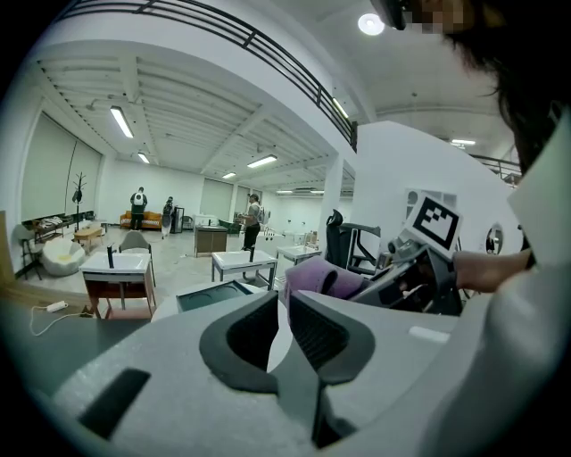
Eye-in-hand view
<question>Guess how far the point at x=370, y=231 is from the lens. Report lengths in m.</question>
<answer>Approximately 1.56 metres.</answer>
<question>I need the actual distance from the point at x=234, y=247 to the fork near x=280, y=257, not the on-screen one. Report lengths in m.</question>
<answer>I can't spot any fork.</answer>
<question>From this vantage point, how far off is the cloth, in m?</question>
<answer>Depth: 0.14 metres.</answer>
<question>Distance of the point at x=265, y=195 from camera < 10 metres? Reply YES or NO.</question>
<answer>YES</answer>
